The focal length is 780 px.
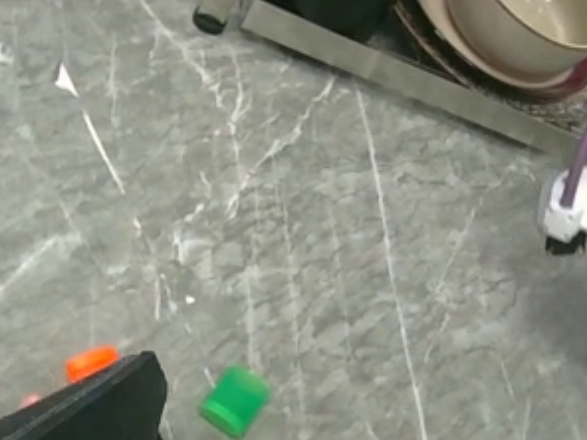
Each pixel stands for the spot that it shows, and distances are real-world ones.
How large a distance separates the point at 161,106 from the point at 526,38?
0.887 ft

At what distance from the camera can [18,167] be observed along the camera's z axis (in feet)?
1.53

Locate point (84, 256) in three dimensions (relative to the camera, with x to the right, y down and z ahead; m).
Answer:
(-0.113, 0.021, 0.450)

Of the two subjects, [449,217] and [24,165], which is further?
[449,217]

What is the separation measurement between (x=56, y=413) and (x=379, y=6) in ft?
1.60

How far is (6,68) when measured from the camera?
19.69 inches

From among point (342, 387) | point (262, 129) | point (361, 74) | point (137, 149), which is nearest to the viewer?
point (342, 387)

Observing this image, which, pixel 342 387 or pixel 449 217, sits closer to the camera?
pixel 342 387

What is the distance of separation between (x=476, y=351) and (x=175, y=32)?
30.5 centimetres

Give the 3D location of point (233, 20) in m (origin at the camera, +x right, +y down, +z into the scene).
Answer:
(-0.042, -0.146, 0.599)

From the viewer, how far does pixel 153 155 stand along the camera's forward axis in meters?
0.51

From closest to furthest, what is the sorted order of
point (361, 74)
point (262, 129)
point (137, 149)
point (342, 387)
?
point (342, 387) → point (137, 149) → point (262, 129) → point (361, 74)

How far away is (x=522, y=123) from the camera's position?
622 millimetres

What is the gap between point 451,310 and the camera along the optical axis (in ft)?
1.73

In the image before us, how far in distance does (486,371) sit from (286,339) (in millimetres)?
145

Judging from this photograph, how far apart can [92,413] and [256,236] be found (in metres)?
0.38

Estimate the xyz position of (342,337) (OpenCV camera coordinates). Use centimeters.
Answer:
(3.1, 7.4, 48.2)

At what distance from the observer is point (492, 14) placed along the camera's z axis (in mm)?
580

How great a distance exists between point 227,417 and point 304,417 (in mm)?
52

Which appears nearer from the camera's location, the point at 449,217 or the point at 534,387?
the point at 534,387

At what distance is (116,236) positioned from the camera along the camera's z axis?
18.26 inches

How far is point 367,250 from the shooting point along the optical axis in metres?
0.53

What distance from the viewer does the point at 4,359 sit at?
1.320ft
